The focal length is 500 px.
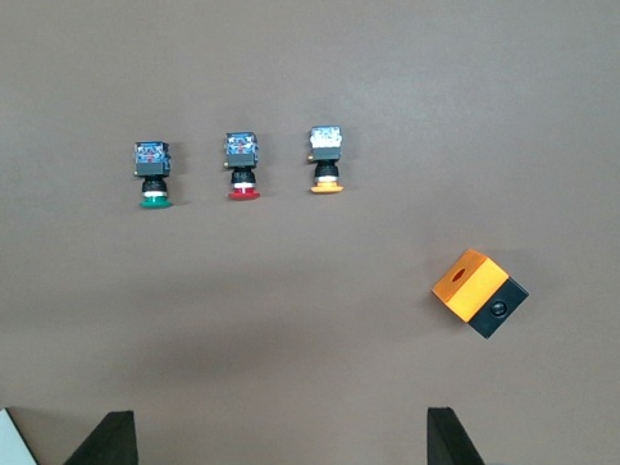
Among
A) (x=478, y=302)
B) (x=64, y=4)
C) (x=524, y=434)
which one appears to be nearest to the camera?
(x=478, y=302)

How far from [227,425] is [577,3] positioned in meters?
0.691

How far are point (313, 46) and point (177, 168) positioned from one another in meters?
0.224

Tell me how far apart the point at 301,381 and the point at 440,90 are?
410 millimetres

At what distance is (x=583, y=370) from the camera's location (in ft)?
2.109

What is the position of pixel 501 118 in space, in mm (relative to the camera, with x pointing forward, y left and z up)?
(606, -235, 140)

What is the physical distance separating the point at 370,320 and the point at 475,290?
0.479ft

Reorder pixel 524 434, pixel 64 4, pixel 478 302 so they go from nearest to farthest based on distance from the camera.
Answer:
pixel 478 302 < pixel 64 4 < pixel 524 434

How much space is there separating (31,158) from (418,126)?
0.487 m

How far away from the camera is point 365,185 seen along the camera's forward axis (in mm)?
620

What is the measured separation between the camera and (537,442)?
2.155 ft

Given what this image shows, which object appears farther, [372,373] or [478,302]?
[372,373]

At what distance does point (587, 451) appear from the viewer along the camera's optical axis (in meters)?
0.657

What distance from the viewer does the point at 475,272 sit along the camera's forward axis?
55.7cm

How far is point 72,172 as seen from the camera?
24.69 inches

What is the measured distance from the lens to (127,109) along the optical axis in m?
0.616

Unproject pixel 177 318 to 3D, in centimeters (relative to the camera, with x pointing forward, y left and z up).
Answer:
(64.7, 17.3, -11.2)

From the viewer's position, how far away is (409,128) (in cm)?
61.1

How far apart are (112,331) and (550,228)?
1.904 ft

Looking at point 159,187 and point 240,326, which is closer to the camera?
point 159,187

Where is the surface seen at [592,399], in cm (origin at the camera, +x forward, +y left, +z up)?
(64.7, -37.5, -22.1)

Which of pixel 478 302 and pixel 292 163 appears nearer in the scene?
pixel 478 302

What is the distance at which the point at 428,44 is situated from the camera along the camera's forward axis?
0.598m
